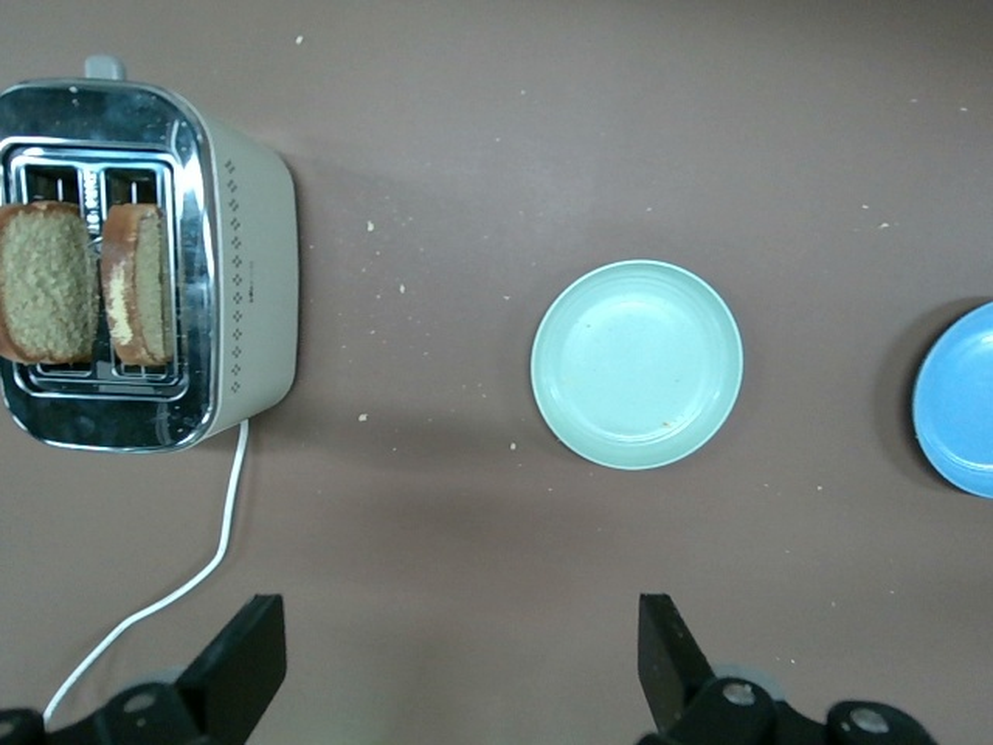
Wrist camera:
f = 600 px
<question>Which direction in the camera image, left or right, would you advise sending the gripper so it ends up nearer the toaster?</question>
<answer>left</answer>
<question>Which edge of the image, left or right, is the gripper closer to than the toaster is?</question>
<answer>right</answer>
